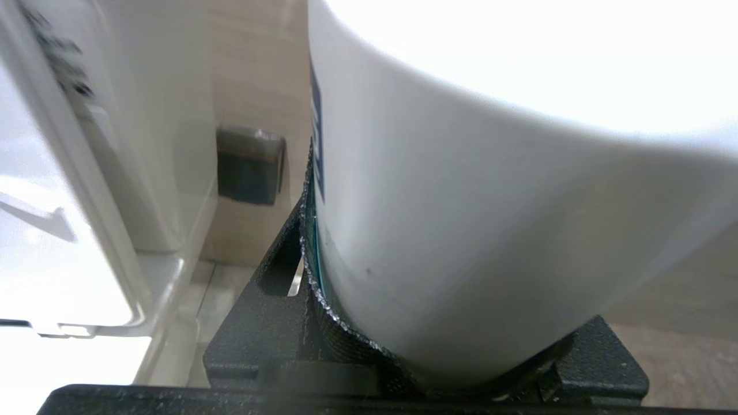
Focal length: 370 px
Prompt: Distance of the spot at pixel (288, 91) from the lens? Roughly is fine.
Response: approximately 52 centimeters

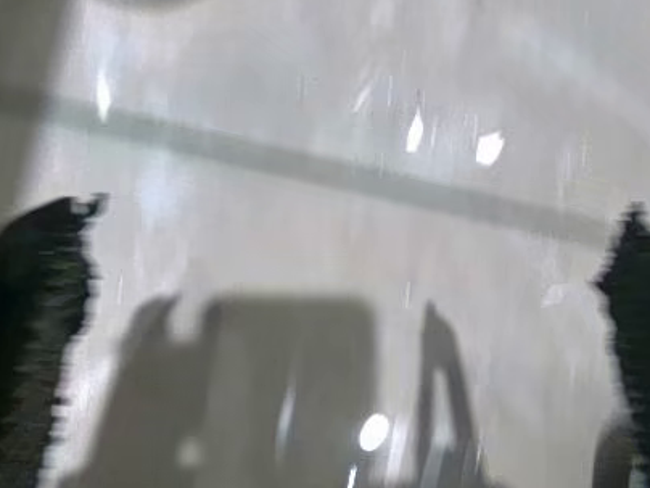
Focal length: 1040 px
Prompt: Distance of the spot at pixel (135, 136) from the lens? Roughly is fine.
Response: approximately 28 centimeters

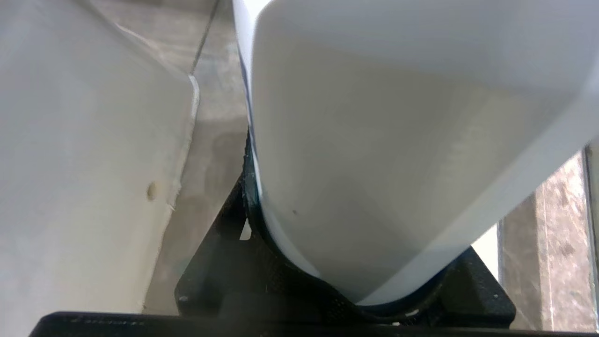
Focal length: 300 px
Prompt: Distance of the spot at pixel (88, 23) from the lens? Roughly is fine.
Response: approximately 17 centimeters

